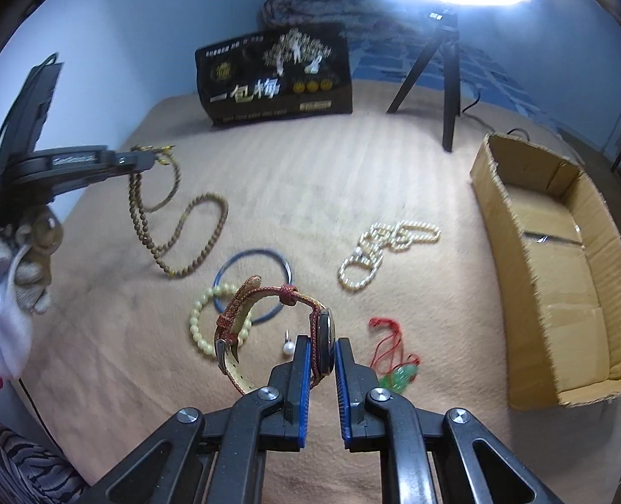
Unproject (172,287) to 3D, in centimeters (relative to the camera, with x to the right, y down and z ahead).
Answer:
(-13.6, 3.2, 23.0)

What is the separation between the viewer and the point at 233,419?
0.062 m

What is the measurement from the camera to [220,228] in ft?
0.858

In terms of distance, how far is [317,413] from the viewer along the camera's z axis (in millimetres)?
157

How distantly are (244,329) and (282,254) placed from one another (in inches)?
2.93

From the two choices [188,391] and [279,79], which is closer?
[188,391]

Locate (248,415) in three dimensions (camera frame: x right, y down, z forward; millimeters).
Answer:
(-19, 48, 64)

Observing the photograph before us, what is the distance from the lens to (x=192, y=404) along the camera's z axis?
0.168 meters

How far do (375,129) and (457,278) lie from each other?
9.48 inches

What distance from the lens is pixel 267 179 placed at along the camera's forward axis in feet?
0.964

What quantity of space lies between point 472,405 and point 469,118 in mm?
435

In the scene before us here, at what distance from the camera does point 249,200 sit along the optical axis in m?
0.278

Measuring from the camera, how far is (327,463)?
13.5cm

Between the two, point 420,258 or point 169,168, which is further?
point 169,168

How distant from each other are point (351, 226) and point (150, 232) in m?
0.238

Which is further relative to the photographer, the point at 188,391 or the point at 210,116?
the point at 210,116

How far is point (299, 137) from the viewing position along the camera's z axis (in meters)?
0.338

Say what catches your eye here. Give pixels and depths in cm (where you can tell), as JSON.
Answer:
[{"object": "pearl necklace", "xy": [380, 248]}, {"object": "red-corded green pendant", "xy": [395, 377], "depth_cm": 16.0}, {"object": "wristwatch", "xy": [323, 341], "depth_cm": 10.7}, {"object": "pale green bead bracelet", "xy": [194, 322]}, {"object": "pearl earring", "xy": [289, 347]}, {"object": "open cardboard box", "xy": [614, 286]}]
